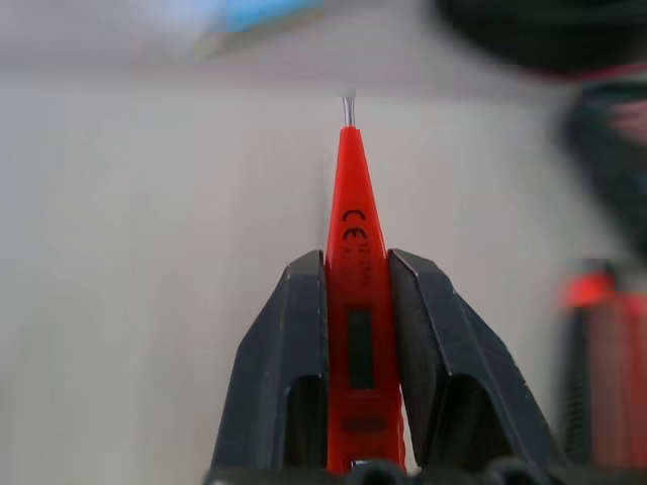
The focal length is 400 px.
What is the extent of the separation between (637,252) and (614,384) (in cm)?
7.5

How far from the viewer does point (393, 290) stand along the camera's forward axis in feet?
0.29

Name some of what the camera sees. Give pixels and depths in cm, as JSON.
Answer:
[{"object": "small orange tester screwdriver", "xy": [353, 303], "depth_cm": 8.4}]

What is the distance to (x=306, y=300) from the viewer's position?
0.07 meters

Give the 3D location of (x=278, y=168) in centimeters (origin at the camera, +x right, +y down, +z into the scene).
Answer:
(-2.1, -3.8, 19.6)

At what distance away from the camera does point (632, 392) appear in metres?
0.14

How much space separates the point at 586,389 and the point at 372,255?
0.11 meters

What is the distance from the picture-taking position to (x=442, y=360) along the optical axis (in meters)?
0.06

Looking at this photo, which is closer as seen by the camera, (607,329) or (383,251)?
(383,251)

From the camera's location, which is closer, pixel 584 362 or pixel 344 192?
pixel 344 192

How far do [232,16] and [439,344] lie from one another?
25.9cm

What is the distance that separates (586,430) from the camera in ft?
0.43

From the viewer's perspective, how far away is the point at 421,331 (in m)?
0.07

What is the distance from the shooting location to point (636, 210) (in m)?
0.18

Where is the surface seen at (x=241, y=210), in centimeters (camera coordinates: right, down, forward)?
(-3.5, -1.5, 17.6)

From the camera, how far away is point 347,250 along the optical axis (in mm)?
91

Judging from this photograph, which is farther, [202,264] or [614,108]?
[614,108]

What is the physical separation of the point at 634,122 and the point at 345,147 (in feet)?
0.62
